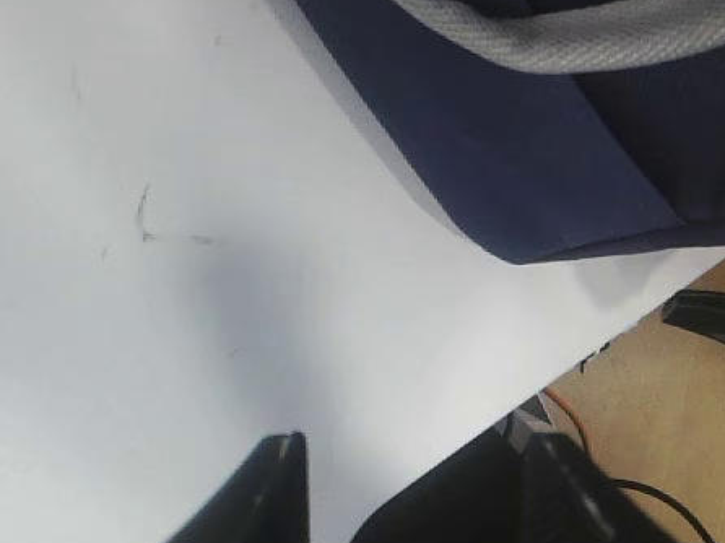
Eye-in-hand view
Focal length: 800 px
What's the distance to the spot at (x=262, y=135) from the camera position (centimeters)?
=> 33.0 cm
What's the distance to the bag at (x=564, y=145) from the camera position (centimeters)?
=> 24.0 cm
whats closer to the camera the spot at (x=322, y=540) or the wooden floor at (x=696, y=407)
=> The spot at (x=322, y=540)
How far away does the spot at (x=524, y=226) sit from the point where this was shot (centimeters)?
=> 29.4 cm
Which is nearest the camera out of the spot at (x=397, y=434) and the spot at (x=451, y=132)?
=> The spot at (x=451, y=132)
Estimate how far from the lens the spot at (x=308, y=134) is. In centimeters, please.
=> 33.6 cm
